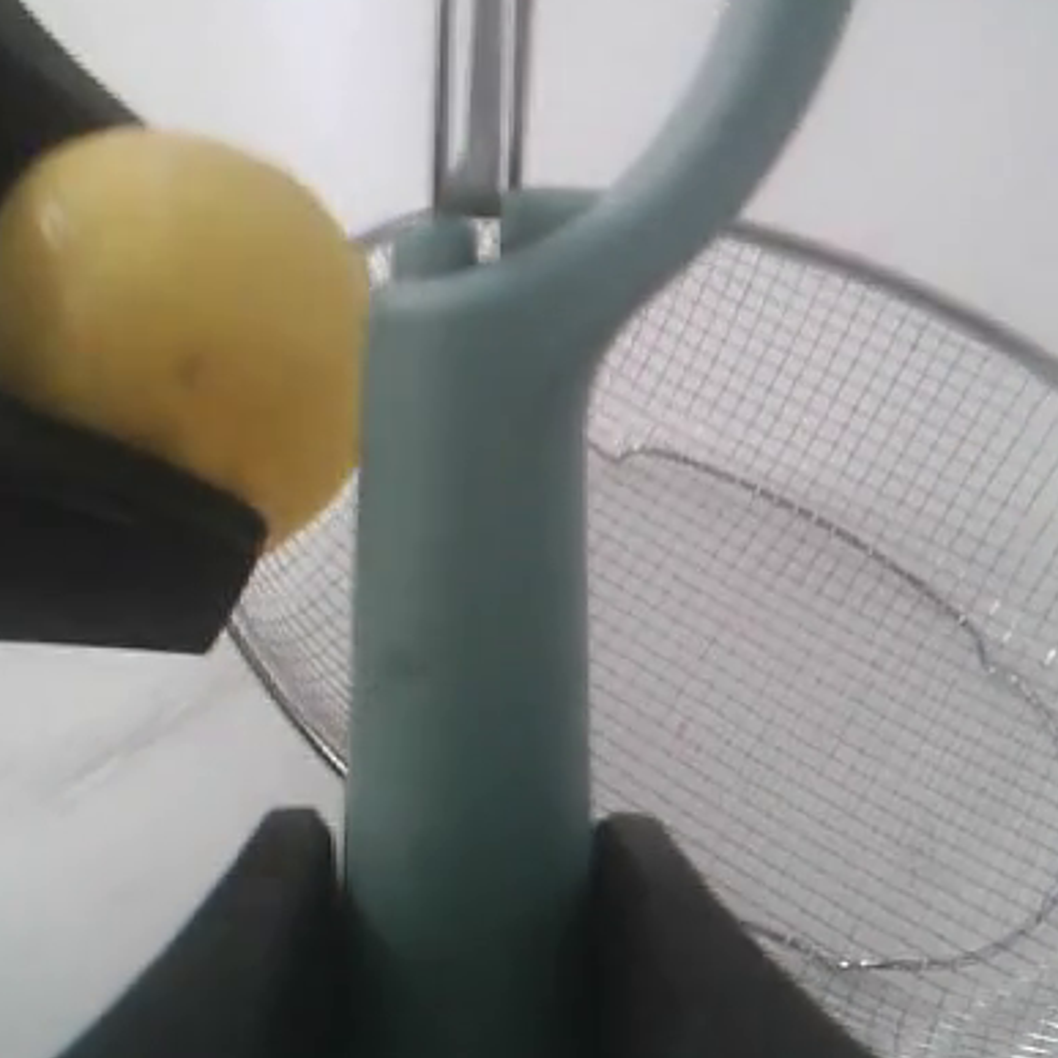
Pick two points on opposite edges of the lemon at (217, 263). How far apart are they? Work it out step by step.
True span ≈ 3.5 cm
Edge pixels: (118, 438), (273, 168)
Span in pixels = √((273 − 118)² + (438 − 168)²) = 311 px
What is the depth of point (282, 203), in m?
0.147
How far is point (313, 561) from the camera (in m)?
0.415
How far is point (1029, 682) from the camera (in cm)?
39.5
